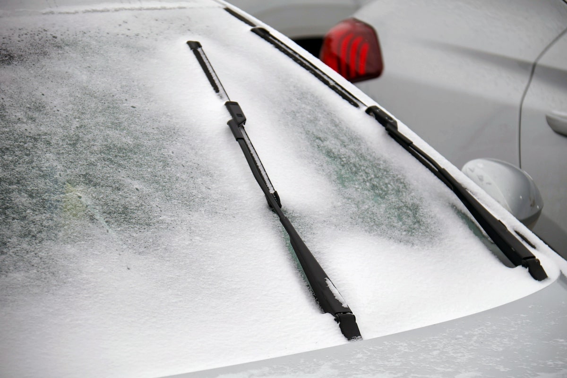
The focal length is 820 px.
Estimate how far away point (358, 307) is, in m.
1.310
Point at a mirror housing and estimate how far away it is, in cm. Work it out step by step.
Pixel: (507, 187)
Edge pixels: (471, 159), (540, 213)
Span in pixels = sqrt((540 - 471)**2 + (213 - 159)**2) = 88 px
Physical span ~ 17.9 cm
Distance = focal length * physical span / span in pixels = 820 * 17.9 / 88 = 166.8 cm
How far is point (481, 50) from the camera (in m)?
2.245
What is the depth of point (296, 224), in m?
1.422
